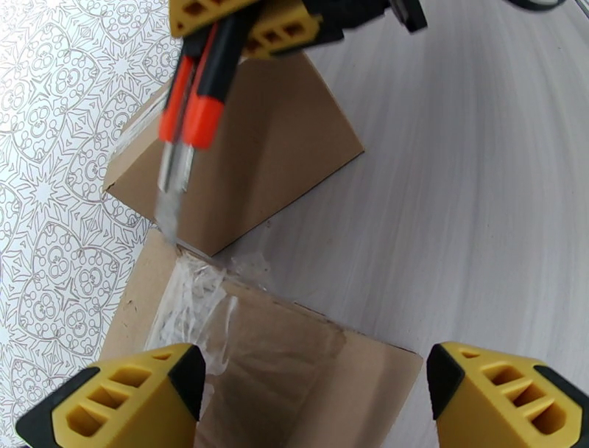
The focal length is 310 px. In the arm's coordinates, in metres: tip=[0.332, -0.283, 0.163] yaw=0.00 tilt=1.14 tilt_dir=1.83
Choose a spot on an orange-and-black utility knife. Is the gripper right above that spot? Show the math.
Orange-and-black utility knife: pixel (194, 110)
Going straight down, the gripper lands at: (411, 376)
Gap right in the picture: about -0.025 m
Gap up in the picture: about 0.083 m
Picture right, in the arm's axes = (cos(yaw), sin(yaw)) = (cos(0.00), sin(0.00)) = (1.000, 0.000)
Picture up, in the arm's axes = (-sin(yaw), cos(yaw)) = (0.000, 1.000)
Move = gap right * picture right + gap up * picture up = -0.025 * (1.000, 0.000) + 0.083 * (0.000, 1.000) = (-0.025, 0.083) m
Goal = tip + move = (0.332, -0.283) + (-0.025, 0.083) = (0.307, -0.200) m
Length of the move = sqrt((-0.025)^2 + 0.083^2) = 0.087 m
Lined up (within 0.02 m)? 0.087 >= 0.02, so no
